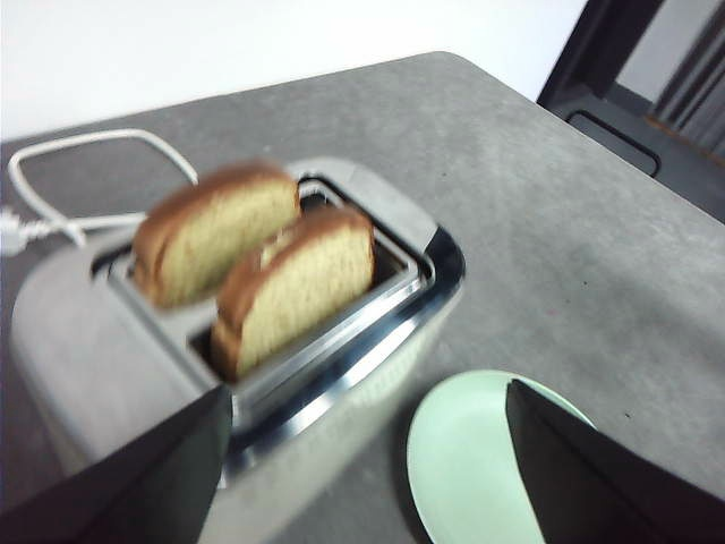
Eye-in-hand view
Turned upside down by a half turn, would the image show the bread at (197, 232) in its right half?
[A] yes
[B] no
A

If the gripper moved a little to the right in this view, would it get closer to the toaster at (109, 363)?
[A] no
[B] yes
A

